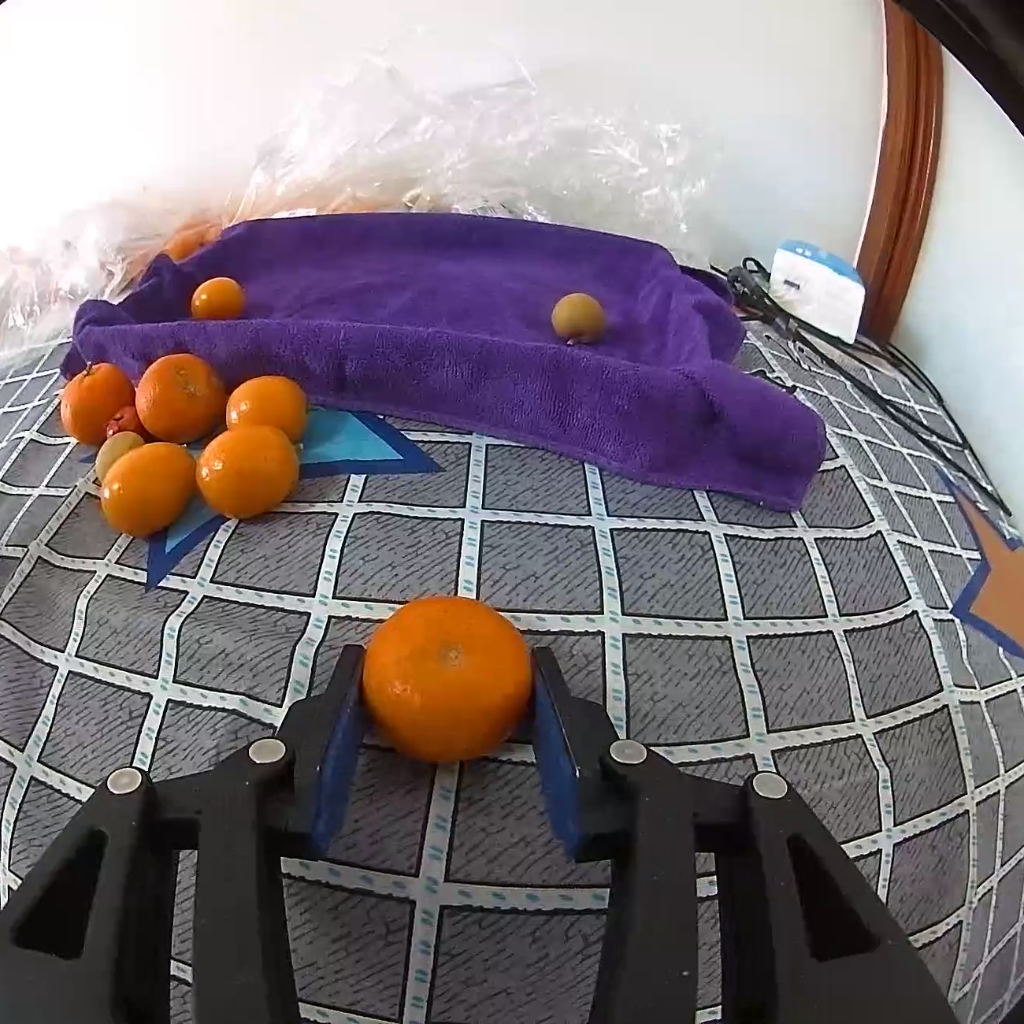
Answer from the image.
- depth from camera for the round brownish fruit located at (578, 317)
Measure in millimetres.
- 216 millimetres
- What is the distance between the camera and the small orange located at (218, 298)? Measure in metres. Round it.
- 0.24 metres
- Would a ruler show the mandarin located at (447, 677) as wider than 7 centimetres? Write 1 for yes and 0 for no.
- 0
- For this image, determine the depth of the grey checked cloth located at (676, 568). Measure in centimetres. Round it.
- 14 centimetres
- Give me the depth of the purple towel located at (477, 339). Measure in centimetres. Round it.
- 17 centimetres
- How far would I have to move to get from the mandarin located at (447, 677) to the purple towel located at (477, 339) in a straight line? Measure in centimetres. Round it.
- 12 centimetres
